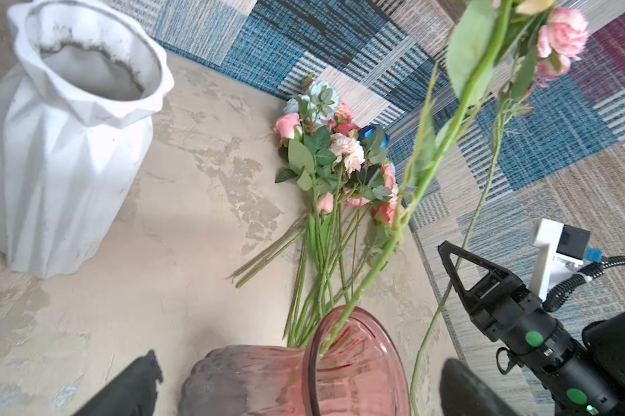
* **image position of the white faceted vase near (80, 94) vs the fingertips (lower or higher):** Higher.
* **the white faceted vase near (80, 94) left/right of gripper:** Left.
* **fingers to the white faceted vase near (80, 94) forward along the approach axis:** 3 in.
